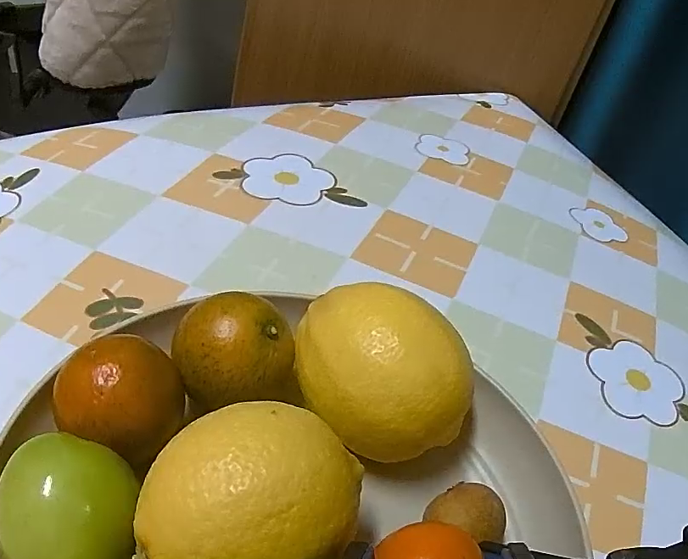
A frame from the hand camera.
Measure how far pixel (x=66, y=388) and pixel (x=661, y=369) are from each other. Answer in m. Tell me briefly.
As the crow flies, pixel (x=66, y=388) to pixel (x=661, y=369) is 0.278 meters.

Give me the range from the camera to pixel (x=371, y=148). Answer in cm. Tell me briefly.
In this image, the depth of pixel (x=371, y=148) is roughly 41.5 centimeters.

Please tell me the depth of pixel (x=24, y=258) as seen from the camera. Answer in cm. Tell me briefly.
Seen from the camera, pixel (x=24, y=258) lies at a depth of 28.2 centimeters.

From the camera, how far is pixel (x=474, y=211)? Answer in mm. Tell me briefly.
Along the camera's viewing axis, pixel (x=474, y=211) is 378 millimeters out.

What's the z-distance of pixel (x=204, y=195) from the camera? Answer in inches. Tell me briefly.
From the viewpoint of this photo, pixel (x=204, y=195) is 13.4 inches away.

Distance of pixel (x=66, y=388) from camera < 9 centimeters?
no

